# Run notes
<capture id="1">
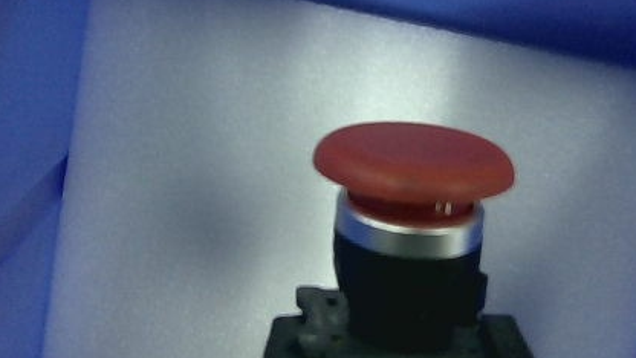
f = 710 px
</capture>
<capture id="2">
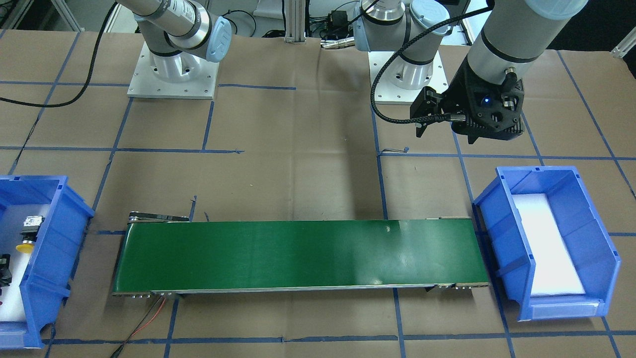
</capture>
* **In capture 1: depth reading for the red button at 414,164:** 5.2 inches.
